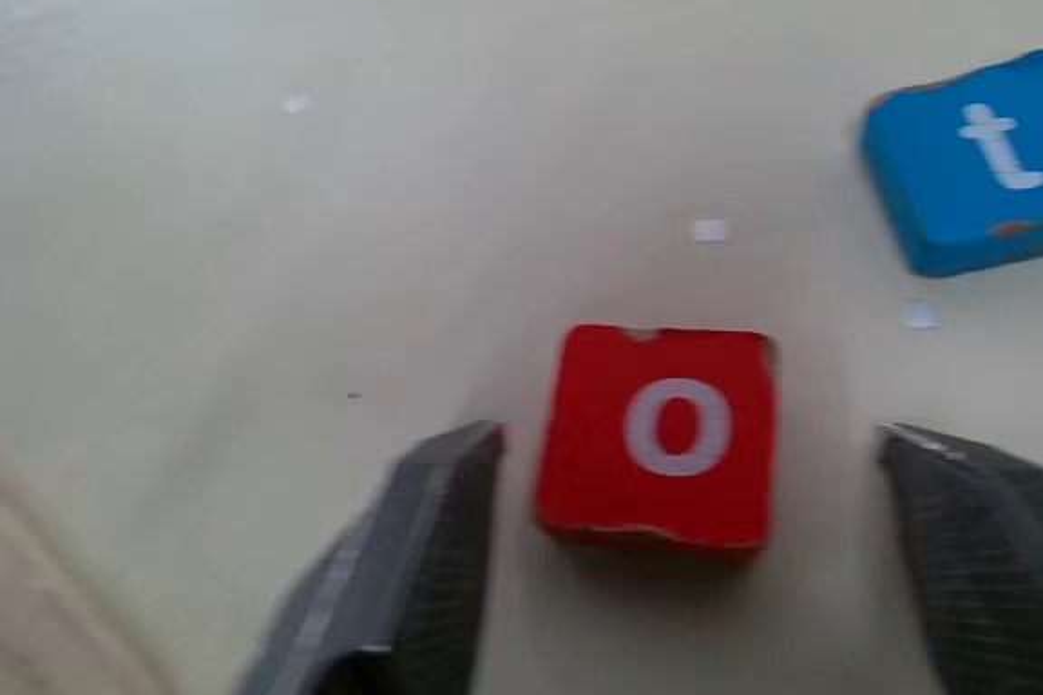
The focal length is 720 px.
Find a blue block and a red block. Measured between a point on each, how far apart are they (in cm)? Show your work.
Blue block: pixel (1000, 169), depth: about 10.6 cm
Red block: pixel (661, 431), depth: about 9.4 cm
Gap across the image: about 6.5 cm
Depth gap = 10.6 - 9.4 = 1.2 cm
Total distance = sqrt(gap across the image^2 + depth gap^2) = sqrt(6.5^2 + 1.2^2) = 6.6 cm
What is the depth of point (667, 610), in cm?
9.4
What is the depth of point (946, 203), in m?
0.105
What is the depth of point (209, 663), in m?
0.098
